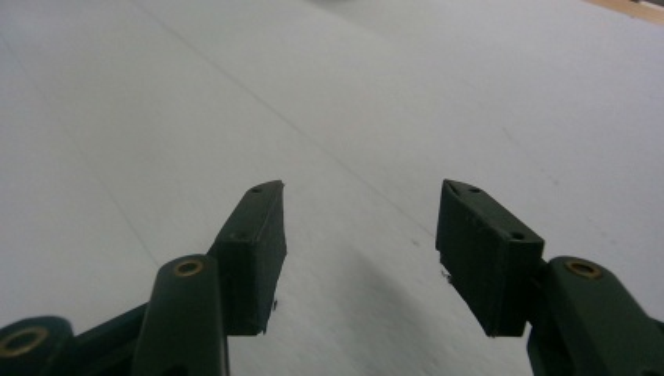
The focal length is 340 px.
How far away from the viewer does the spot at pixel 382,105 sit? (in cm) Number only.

20.0

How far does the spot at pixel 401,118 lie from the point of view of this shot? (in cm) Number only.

19.4

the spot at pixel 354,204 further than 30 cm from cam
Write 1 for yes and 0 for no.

0

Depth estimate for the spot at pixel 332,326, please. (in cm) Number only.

12.2

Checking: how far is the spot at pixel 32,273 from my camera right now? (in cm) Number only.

12.9

